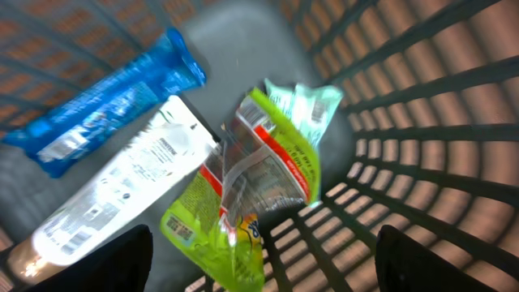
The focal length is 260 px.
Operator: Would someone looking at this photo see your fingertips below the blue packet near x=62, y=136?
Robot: Yes.
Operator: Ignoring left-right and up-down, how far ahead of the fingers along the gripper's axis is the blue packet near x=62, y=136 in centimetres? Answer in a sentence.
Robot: Looking down the gripper's axis, the fingertips are behind the blue packet near x=62, y=136 by 15.6 centimetres.
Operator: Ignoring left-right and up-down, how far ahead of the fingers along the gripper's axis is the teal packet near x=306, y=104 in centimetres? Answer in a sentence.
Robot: Looking down the gripper's axis, the fingertips are behind the teal packet near x=306, y=104 by 19.0 centimetres.
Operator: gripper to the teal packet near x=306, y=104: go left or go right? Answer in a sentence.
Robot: Relative to my fingers, the teal packet near x=306, y=104 is on my right.
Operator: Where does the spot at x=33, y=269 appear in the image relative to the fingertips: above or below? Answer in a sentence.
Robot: In the image, the spot at x=33, y=269 is below the fingertips.
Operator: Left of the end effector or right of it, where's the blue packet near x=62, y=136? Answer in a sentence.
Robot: To line up with the blue packet near x=62, y=136, the gripper must shift left.
